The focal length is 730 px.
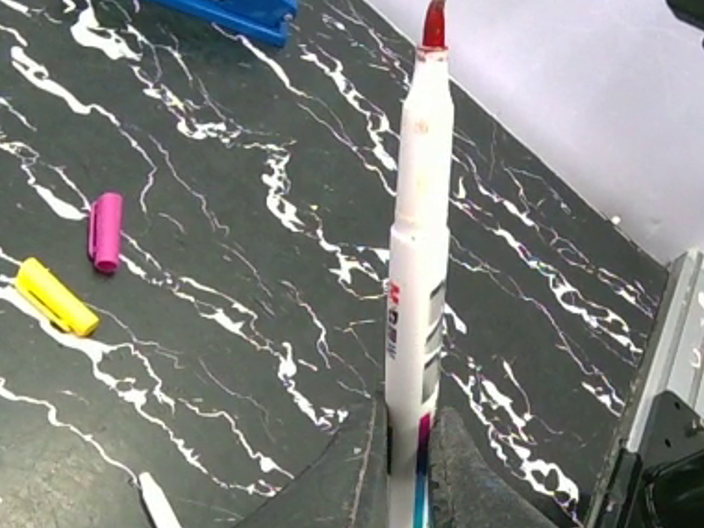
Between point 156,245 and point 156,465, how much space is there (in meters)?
0.12

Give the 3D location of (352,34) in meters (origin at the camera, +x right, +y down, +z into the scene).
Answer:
(0.002, -0.178, 0.589)

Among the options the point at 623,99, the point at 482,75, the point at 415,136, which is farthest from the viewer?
the point at 482,75

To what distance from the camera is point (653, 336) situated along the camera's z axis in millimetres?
560

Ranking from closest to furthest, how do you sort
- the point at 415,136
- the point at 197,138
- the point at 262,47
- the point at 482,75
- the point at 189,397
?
the point at 415,136 < the point at 189,397 < the point at 197,138 < the point at 262,47 < the point at 482,75

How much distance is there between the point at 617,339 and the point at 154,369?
1.138 feet

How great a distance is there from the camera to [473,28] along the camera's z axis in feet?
2.11

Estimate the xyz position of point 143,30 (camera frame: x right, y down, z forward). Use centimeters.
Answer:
(-12.9, -14.5, 48.0)

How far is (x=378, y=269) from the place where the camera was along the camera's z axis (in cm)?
45.9

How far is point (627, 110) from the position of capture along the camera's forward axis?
615 mm

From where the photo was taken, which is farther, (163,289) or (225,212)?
(225,212)

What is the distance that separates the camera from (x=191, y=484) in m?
0.33

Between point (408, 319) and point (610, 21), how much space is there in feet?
1.78

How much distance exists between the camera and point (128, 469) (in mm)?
320

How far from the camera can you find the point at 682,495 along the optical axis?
41.4 centimetres

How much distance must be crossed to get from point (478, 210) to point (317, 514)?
1.538 feet

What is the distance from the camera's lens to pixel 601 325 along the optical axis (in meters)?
0.54

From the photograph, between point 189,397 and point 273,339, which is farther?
point 273,339

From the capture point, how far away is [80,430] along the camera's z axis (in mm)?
320

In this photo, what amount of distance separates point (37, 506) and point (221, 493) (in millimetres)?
76

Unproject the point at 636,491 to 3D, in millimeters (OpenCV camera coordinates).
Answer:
(183, 146, 442)

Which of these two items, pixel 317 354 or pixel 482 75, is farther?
pixel 482 75

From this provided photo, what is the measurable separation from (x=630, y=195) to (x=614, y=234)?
0.06m
